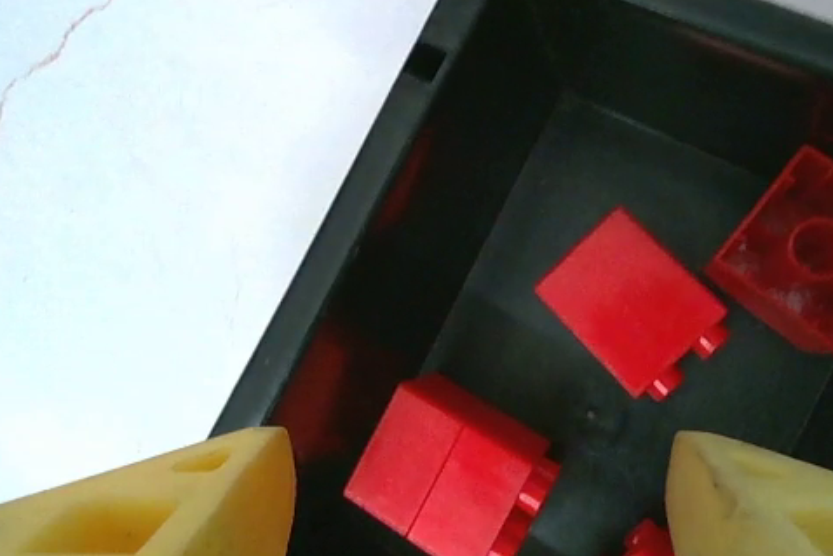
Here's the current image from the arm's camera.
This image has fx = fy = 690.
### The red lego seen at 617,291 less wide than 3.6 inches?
Yes

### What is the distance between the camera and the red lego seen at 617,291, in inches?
~6.8 inches

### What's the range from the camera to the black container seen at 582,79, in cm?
~18.3 centimetres

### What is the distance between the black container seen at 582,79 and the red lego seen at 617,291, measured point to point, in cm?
~5.7 centimetres

